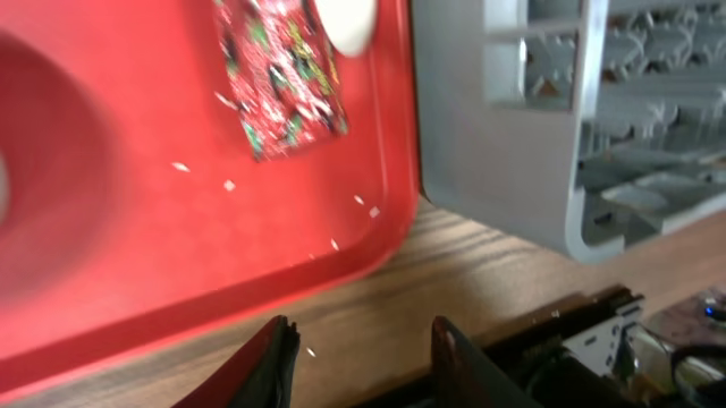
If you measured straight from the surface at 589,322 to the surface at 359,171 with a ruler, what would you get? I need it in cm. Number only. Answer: 27.2
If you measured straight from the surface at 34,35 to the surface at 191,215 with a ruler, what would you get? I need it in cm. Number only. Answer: 9.2
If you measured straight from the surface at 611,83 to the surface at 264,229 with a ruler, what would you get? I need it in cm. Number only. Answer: 24.8
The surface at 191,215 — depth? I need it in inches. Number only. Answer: 7.2
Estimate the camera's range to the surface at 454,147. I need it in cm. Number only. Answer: 20.2
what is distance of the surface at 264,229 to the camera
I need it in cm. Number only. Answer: 20.0
